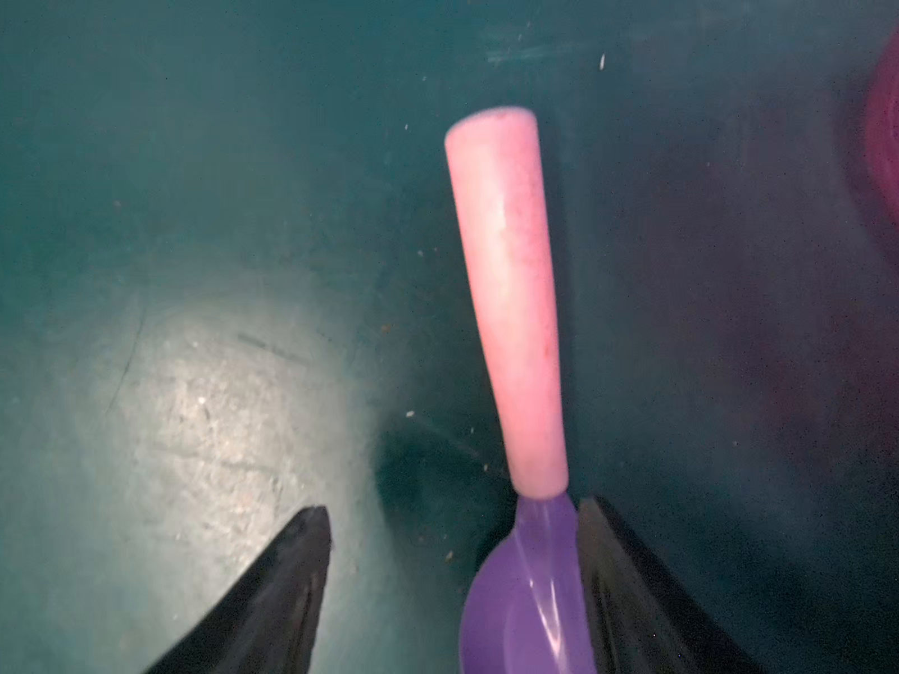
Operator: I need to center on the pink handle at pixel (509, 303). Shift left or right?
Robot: right
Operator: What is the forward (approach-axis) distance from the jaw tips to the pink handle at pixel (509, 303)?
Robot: about 31 millimeters
